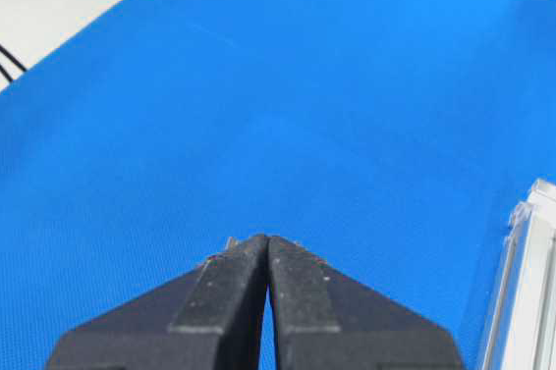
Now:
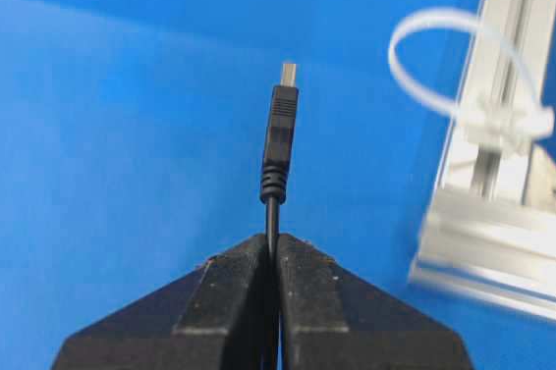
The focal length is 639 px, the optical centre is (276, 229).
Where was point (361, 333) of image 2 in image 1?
on the gripper
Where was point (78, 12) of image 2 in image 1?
out of view
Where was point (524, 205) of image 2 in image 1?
out of view
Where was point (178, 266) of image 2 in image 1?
out of view
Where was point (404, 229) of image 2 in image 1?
out of view
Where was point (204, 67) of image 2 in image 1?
out of view
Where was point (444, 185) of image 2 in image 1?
out of view
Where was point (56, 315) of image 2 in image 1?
out of view
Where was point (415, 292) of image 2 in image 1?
out of view
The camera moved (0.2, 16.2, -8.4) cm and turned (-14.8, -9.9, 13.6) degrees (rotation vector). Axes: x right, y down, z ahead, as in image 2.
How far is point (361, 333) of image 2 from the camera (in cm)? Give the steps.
In image 1: it moves with the camera, so can't triangulate
Depth ~ 8.1 cm
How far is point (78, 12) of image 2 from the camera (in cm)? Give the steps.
In image 1: out of view, so can't triangulate
Depth ~ 31.0 cm
